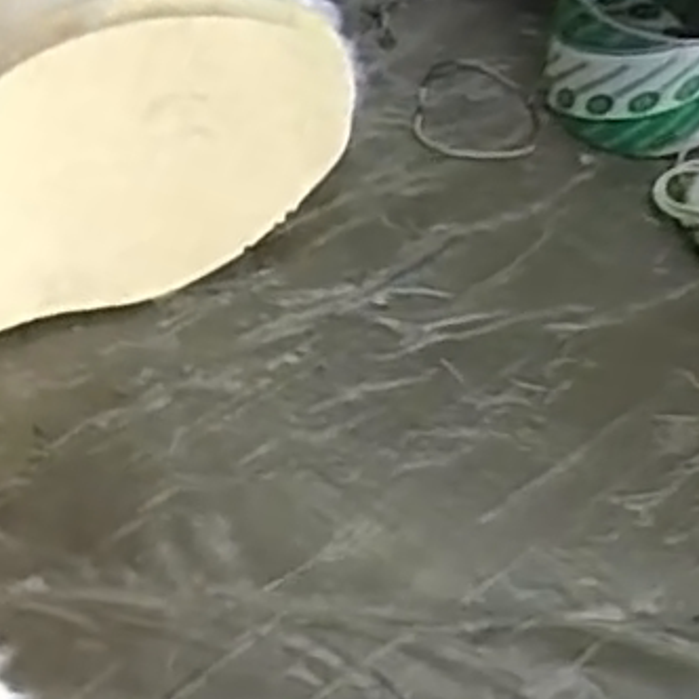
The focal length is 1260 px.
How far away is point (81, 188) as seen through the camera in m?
0.450

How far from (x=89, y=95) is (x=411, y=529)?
185 millimetres

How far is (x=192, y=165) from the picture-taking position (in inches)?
18.12

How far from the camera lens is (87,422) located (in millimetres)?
437

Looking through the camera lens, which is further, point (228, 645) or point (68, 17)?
point (68, 17)

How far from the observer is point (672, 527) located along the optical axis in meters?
0.424

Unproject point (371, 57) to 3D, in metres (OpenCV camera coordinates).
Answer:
(0.010, -0.129, 0.556)

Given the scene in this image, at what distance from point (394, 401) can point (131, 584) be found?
4.46 inches

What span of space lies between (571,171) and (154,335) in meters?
0.187

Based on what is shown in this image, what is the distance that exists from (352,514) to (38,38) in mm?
197

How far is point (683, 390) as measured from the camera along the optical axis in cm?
45.5

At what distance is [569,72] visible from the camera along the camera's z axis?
20.48 inches

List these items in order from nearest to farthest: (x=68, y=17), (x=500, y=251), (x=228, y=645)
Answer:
(x=228, y=645) → (x=68, y=17) → (x=500, y=251)

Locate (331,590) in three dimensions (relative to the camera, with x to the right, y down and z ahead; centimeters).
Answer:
(-0.6, 7.7, 40.4)

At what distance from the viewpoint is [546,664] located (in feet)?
1.281

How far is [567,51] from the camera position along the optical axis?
1.703 ft

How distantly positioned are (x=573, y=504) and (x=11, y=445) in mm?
192

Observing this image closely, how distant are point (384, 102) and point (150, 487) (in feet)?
0.682

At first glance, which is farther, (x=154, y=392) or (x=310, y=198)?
(x=310, y=198)

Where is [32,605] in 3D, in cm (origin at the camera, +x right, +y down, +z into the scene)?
(-9.9, 8.0, 39.4)

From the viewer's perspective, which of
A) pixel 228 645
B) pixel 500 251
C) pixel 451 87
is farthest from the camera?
pixel 451 87

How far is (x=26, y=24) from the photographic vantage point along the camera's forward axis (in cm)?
44.4

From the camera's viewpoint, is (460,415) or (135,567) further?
(460,415)
